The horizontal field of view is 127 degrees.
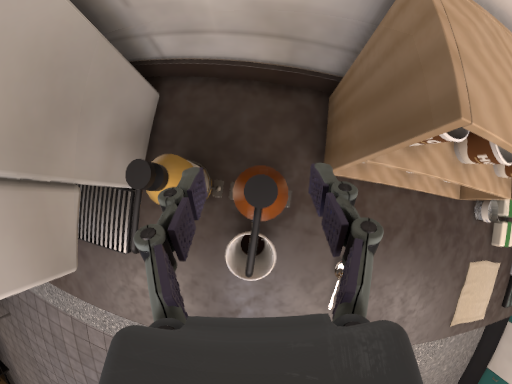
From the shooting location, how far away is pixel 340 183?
0.121 meters

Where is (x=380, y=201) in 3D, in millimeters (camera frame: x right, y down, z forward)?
(317, 24, 532)

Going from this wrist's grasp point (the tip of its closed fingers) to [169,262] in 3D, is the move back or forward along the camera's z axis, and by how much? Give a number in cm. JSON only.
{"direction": "back", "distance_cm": 4.9}

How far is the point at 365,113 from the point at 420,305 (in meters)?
0.610

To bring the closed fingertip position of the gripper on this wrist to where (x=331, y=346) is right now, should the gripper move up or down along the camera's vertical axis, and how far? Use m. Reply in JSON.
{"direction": "down", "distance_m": 0.034}

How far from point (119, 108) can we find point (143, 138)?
129mm

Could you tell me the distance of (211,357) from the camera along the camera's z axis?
0.130ft

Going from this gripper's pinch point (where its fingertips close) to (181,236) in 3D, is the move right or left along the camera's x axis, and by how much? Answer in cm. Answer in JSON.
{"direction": "left", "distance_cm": 3.6}

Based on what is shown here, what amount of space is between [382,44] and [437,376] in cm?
302.4

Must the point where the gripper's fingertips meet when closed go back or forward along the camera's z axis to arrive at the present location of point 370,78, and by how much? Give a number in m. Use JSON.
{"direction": "forward", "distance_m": 0.150}

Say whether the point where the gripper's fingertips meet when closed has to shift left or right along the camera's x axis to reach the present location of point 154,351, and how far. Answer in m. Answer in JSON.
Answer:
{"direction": "left", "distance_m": 0.024}

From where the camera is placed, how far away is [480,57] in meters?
0.117

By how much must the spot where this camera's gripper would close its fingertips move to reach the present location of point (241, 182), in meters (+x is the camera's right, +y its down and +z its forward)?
(-0.023, -0.014, 0.211)

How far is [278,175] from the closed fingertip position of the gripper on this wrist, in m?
0.224

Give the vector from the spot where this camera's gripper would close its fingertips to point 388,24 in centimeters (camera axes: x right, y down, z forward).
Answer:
(17.7, -22.5, 7.8)

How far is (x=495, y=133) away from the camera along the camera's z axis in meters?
0.116

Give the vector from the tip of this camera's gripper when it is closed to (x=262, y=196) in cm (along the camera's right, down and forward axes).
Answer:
(0.7, 0.6, 12.8)

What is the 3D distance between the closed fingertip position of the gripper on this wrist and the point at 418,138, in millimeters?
169

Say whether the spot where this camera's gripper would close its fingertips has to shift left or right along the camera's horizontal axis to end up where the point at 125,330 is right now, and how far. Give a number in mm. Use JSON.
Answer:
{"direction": "left", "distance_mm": 33}

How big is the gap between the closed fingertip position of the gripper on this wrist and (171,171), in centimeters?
23.9
